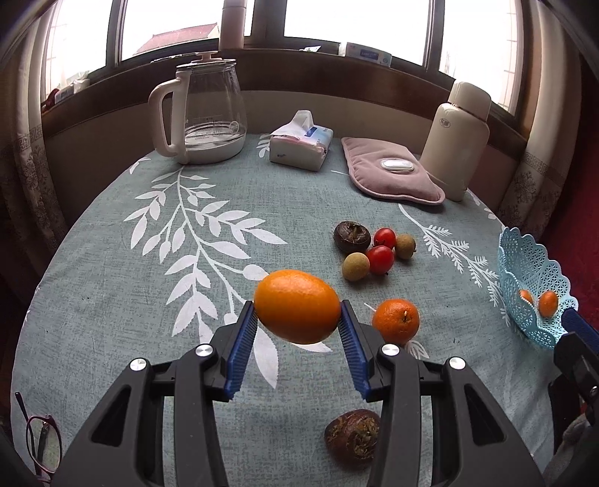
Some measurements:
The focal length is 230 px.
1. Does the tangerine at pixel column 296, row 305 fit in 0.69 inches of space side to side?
No.
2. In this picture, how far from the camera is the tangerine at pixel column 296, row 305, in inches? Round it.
4 inches.
